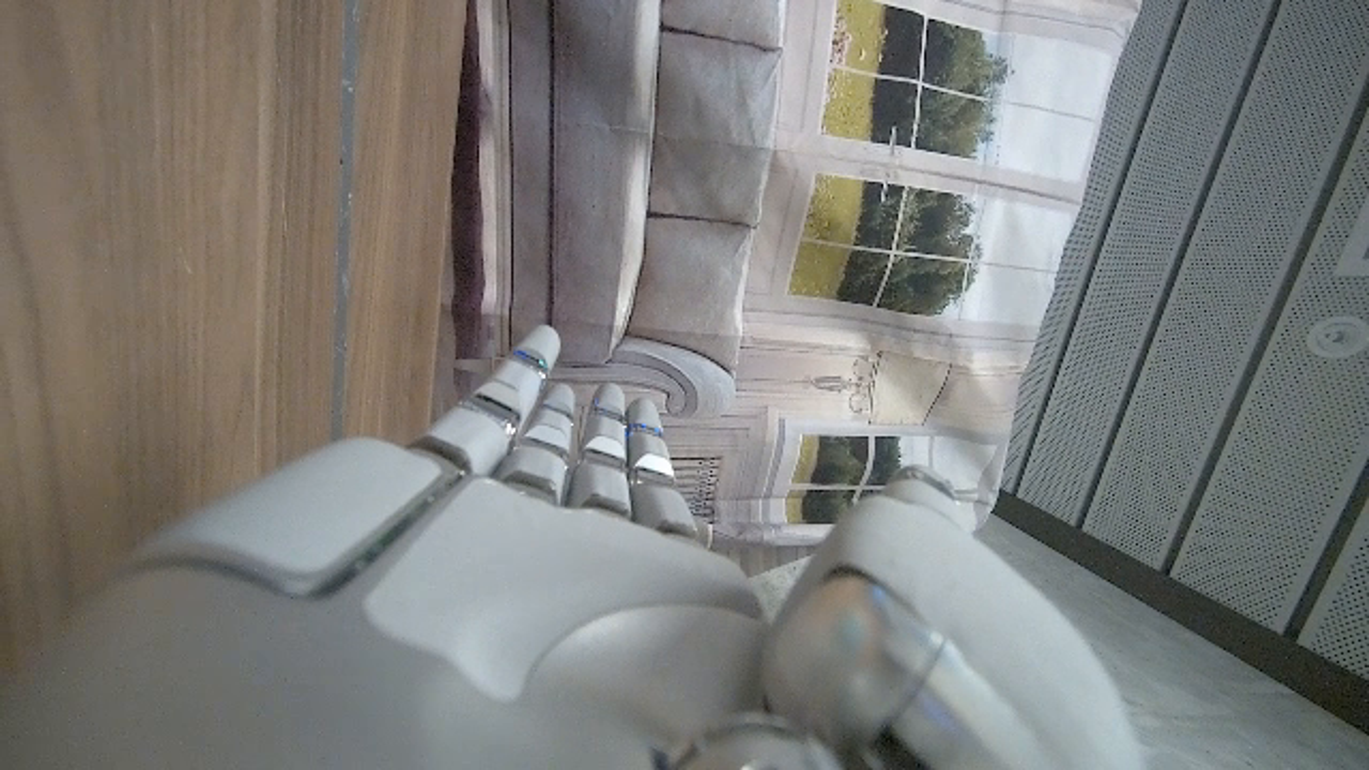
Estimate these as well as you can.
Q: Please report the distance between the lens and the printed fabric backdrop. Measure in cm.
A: 63
